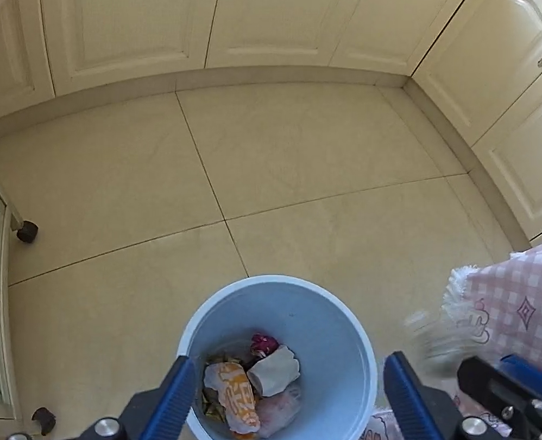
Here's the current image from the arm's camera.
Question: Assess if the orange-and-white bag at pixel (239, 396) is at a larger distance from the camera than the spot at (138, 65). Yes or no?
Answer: no

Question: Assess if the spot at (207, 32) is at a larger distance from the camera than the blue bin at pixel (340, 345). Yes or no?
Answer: yes

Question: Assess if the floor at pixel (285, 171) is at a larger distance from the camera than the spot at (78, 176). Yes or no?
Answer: yes

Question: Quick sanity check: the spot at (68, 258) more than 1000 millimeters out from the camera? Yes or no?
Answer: no

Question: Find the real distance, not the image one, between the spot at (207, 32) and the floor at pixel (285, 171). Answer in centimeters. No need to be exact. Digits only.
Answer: 45

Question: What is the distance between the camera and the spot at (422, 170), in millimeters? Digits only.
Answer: 1038

